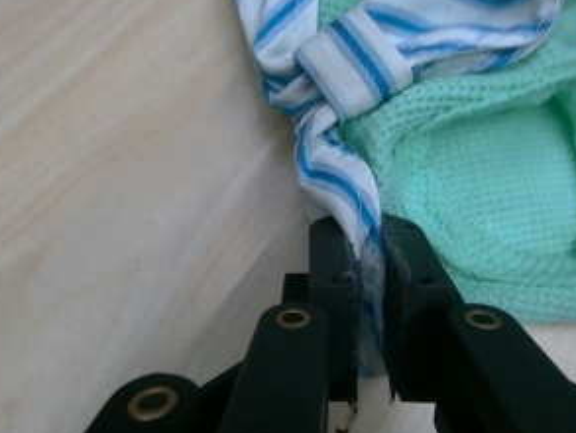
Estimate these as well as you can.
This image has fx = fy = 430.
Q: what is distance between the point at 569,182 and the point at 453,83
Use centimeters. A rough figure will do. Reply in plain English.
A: Looks like 6 cm.
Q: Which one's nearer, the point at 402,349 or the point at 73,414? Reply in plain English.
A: The point at 402,349.
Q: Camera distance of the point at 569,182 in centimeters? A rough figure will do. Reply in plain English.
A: That's 12 cm.
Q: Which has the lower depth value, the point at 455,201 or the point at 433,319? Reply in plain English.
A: I'd say the point at 433,319.
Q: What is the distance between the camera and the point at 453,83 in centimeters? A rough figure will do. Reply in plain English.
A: 10 cm, roughly.
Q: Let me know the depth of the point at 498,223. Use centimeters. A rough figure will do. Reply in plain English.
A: I'd say 10 cm.
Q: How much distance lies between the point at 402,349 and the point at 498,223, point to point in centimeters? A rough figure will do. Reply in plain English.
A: Best guess: 5 cm.
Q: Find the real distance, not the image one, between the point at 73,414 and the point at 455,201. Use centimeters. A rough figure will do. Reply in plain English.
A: About 10 cm.
